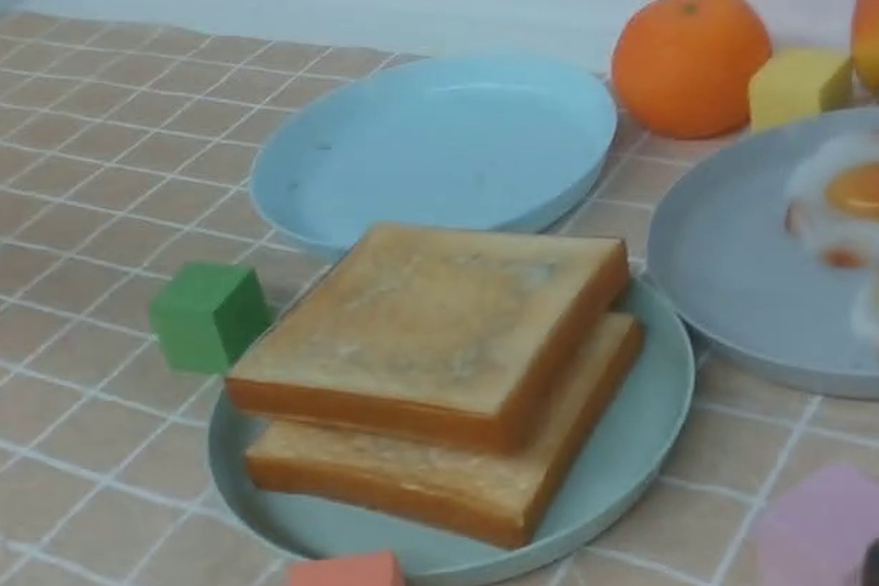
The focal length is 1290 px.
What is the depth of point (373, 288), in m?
0.507
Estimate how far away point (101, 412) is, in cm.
54.9
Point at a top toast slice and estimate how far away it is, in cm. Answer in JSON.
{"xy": [419, 352], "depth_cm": 46.1}
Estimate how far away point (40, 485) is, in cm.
51.9
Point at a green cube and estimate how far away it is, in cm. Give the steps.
Location: (211, 314)
Endpoints: (165, 359), (251, 269)
Apparent size = sqrt((251 - 165)**2 + (359 - 269)**2) = 124 px
Actual size ~ 5.4 cm
Depth = focal length * actual size / apparent size = 1290 * 5.4 / 124 = 56.2 cm
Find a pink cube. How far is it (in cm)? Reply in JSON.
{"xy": [838, 513], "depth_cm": 38.2}
